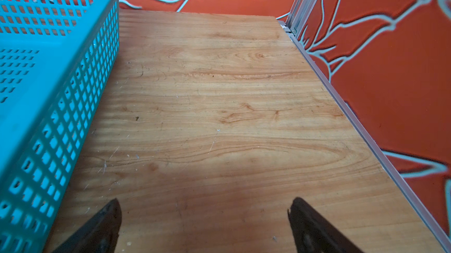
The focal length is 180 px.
how much to move the arm left or right and up or down so it lines up with the teal basket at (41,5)
Round it. Answer in a sentence.
Answer:
Correction is 23 cm to the left and 10 cm up.
How far to go forward till I'm level with the teal basket? Round it. Tell me briefly.
Answer:
22 cm more.
